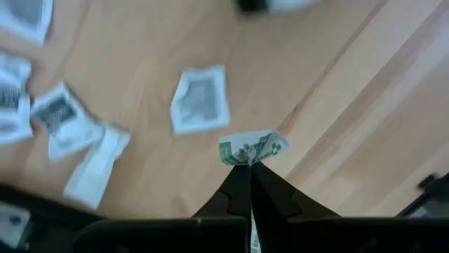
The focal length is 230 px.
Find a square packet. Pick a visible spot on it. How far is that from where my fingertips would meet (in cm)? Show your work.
Where the fingertips would meet: pixel (247, 168), depth ≈ 11.0 cm
Square packet: pixel (75, 132), depth ≈ 19.1 cm
Forward = object depth − fingertip depth = 19.1 − 11.0 = 8.1 cm
Right of the fingertips ≈ -13.8 cm
Down from the fingertips ≈ -1.6 cm
Distance = √(forward² + right² + down²) = √(8.1² + (-13.8)² + (-1.6)²) = 16.1 cm
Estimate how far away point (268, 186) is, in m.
0.07
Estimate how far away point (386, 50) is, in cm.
20.2
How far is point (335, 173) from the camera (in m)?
0.26
